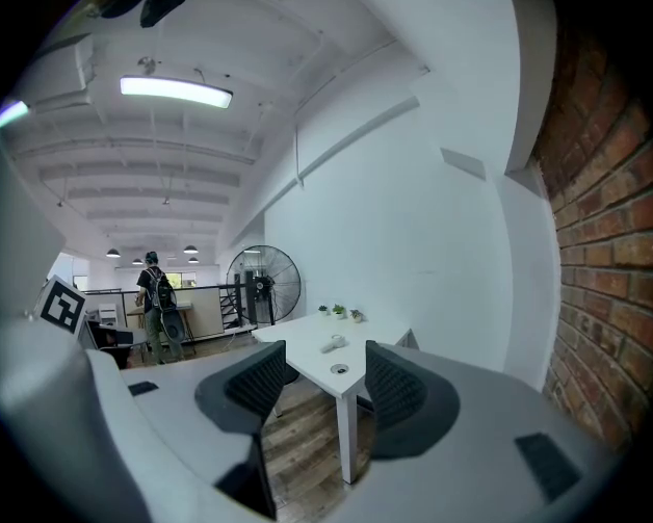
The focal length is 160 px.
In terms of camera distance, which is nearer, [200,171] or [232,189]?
[200,171]

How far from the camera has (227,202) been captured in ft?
12.990

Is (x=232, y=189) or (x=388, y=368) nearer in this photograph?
(x=388, y=368)

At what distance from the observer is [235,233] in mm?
3375

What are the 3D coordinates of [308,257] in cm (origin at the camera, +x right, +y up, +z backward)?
(-16.5, 3.8, -141.6)

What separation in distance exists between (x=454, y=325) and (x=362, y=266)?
0.620m

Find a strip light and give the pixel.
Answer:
[177, 92]

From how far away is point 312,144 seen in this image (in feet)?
4.272

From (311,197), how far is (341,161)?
42.0 cm

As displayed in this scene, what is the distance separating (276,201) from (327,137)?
1.052 metres

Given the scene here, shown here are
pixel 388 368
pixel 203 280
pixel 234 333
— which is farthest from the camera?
pixel 203 280

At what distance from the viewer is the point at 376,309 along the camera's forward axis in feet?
2.996

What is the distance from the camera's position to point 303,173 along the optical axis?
142.5 centimetres

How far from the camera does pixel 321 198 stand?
1285 mm

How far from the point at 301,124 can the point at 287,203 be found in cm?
95.4

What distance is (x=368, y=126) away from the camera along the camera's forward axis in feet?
2.921

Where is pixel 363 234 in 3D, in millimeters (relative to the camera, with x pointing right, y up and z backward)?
(238, 175, -992)

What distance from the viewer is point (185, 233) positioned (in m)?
4.366
